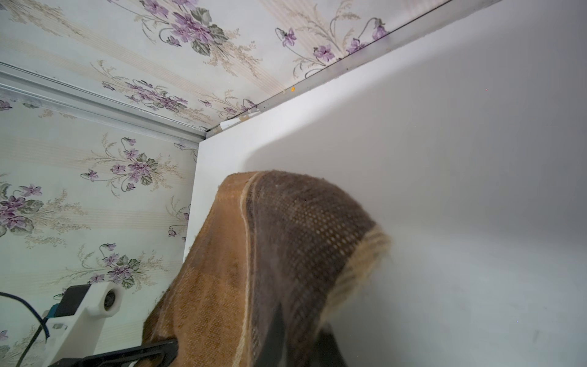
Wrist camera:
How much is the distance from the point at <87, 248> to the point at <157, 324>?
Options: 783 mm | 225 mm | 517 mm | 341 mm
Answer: 341 mm
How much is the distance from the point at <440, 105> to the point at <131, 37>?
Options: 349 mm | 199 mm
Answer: 349 mm
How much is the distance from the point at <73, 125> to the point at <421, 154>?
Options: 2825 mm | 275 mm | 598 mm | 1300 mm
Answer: 598 mm
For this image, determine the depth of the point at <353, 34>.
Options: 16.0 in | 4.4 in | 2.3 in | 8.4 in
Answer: 8.4 in
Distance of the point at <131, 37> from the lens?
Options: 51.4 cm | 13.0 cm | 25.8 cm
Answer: 25.8 cm
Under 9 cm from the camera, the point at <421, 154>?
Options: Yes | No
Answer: No
